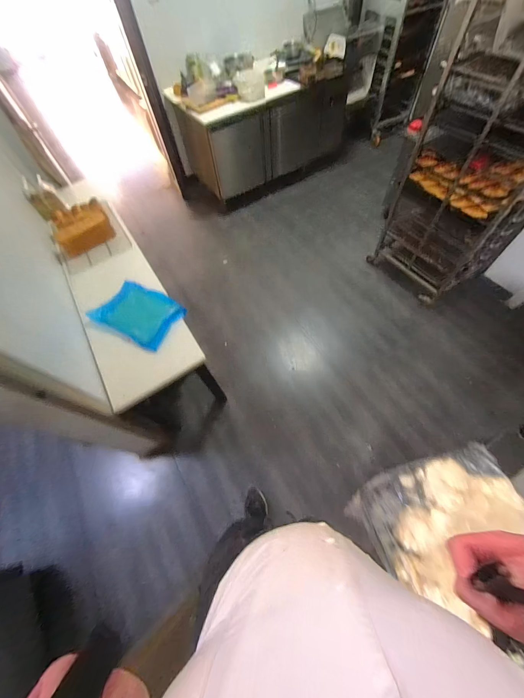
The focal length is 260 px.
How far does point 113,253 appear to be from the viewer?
172.1 centimetres

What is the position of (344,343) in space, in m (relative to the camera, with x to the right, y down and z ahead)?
(0.650, -0.044, 2.035)

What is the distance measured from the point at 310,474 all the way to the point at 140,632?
42.16 inches

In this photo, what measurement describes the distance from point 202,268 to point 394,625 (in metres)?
2.747

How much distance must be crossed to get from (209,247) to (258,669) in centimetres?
291.5

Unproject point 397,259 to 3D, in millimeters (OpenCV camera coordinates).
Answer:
(1110, -729, 2116)

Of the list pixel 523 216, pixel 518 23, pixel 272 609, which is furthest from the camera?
pixel 523 216

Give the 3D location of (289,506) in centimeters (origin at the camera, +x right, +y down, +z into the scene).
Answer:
(15.9, 90.2, 148.5)

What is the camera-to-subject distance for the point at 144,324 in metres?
1.367

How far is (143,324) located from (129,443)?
89.4cm

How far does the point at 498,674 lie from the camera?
18.0 centimetres

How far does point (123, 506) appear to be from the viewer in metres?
1.514

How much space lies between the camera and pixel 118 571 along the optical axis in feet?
4.338

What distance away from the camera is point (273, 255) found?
9.007 ft

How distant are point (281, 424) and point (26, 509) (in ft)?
4.673

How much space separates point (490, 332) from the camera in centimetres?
220.8

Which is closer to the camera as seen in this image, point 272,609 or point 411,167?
point 272,609

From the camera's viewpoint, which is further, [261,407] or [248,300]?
[248,300]

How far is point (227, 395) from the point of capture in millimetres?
1847

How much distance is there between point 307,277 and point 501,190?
52.99 inches

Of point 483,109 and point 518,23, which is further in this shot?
point 483,109

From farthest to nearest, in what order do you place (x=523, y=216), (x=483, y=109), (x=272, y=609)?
1. (x=523, y=216)
2. (x=483, y=109)
3. (x=272, y=609)

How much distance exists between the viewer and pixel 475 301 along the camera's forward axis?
218.5cm
